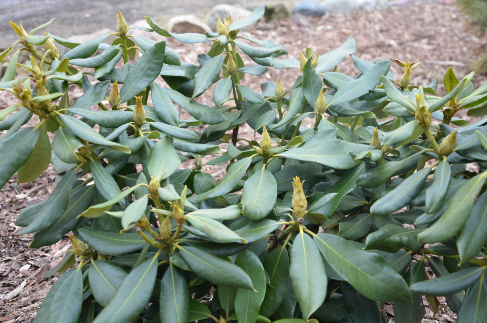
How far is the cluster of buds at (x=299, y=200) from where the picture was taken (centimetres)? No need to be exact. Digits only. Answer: 52
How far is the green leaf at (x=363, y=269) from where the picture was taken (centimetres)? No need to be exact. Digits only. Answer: 51
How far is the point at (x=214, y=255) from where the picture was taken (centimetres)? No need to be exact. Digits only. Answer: 51
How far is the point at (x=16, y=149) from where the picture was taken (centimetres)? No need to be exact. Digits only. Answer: 52
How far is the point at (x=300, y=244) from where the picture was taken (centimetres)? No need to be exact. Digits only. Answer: 52
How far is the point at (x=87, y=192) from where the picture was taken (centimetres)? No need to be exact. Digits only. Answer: 59
